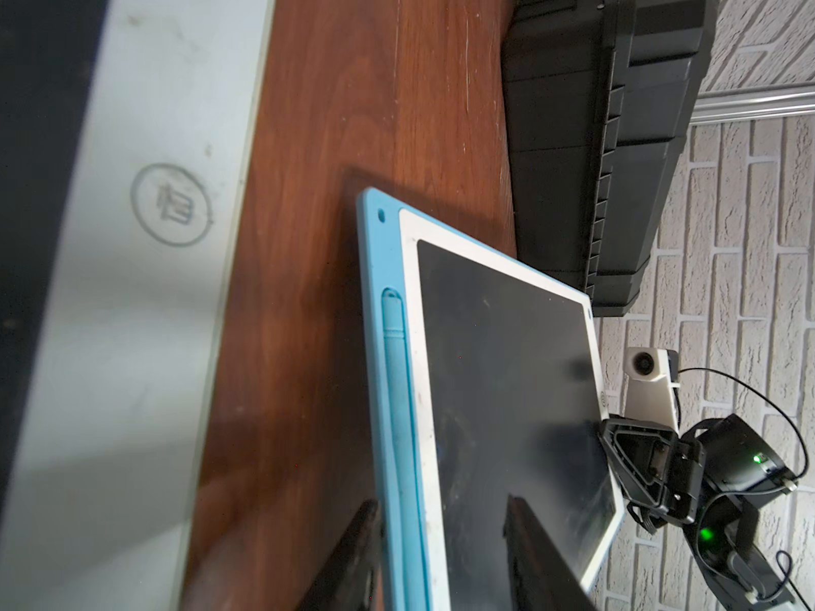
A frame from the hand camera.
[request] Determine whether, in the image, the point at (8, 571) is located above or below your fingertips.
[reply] below
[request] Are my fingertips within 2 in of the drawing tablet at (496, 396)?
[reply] no
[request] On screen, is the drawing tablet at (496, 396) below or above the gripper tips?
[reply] above
